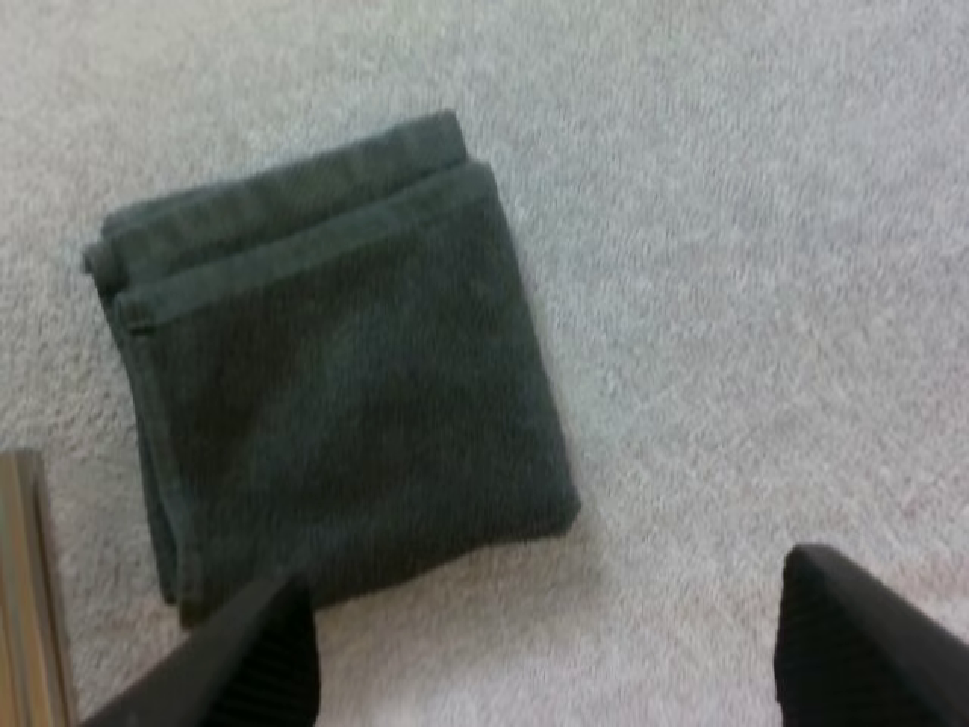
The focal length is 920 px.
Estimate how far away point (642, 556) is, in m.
0.33
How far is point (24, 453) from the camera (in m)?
0.34
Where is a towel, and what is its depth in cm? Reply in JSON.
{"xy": [318, 317], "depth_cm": 32.6}
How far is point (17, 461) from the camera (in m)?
0.34
